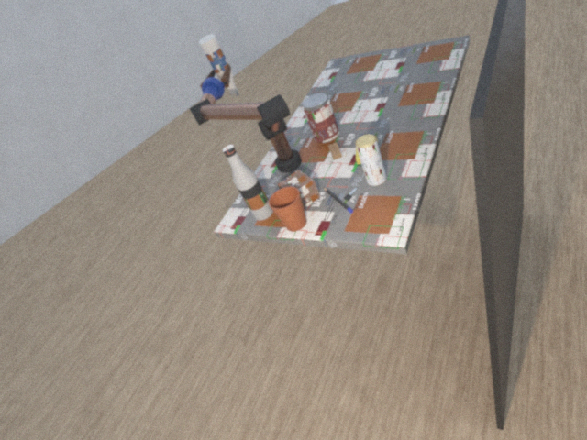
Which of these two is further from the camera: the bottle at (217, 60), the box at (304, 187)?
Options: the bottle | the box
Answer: the bottle
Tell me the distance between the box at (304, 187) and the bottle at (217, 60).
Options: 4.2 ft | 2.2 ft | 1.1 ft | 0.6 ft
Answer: 2.2 ft
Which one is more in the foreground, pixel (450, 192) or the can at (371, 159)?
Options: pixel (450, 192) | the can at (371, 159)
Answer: the can at (371, 159)
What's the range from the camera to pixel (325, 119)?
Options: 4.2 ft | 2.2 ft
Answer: 4.2 ft
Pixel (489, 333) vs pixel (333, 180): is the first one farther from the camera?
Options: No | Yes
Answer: No
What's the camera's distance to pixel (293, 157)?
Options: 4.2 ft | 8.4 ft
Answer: 4.2 ft
